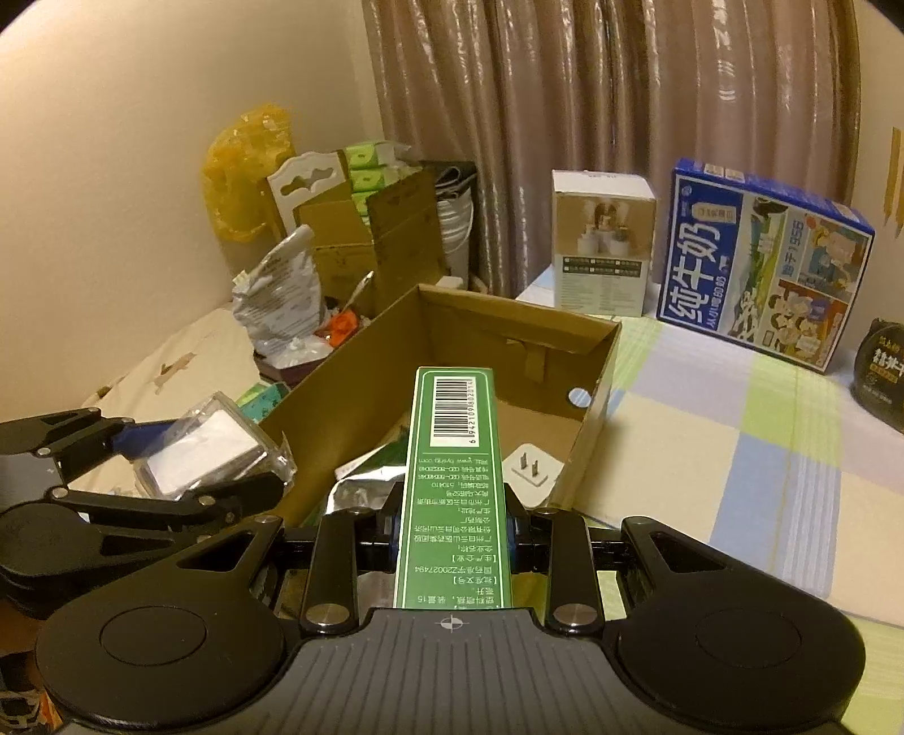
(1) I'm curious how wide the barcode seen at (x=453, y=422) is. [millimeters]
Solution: 14 mm.
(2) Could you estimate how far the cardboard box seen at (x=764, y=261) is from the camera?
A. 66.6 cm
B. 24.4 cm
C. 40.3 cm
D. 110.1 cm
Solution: C
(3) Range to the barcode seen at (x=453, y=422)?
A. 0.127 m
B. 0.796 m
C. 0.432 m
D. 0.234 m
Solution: A
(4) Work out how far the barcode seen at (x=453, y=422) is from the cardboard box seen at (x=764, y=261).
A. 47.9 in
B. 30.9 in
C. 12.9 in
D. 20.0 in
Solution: D
